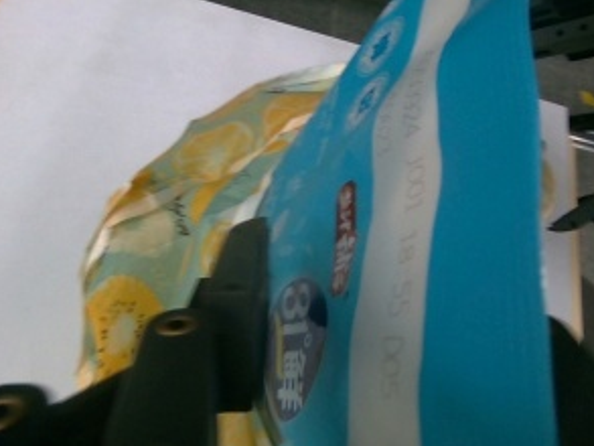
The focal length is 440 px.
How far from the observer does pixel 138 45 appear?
36.2cm

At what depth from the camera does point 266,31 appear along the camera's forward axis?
392 millimetres

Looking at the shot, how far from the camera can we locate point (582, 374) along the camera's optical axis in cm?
6.5

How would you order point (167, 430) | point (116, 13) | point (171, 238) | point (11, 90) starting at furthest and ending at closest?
point (116, 13), point (11, 90), point (171, 238), point (167, 430)

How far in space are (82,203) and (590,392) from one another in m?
0.31

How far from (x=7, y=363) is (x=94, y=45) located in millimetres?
248

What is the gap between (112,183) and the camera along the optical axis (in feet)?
1.03

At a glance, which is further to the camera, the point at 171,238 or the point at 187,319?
the point at 171,238

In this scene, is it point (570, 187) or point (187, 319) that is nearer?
point (187, 319)

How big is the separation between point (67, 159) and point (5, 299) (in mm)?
105

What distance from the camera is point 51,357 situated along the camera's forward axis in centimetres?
26.4

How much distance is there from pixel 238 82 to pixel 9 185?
0.19 metres

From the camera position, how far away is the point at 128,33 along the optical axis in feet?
1.20

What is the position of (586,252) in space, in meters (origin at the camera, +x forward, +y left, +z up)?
(1.211, -0.793, -0.081)

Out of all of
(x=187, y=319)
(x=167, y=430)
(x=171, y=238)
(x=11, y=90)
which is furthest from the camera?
(x=11, y=90)

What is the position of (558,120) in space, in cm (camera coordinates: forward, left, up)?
(41.1, -24.2, 9.5)

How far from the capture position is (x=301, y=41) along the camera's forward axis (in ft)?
1.29

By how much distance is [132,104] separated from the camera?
1.117ft

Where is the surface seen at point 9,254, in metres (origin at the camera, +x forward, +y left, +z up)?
(0.282, 0.188, -0.021)

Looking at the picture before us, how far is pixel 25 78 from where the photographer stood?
0.33m
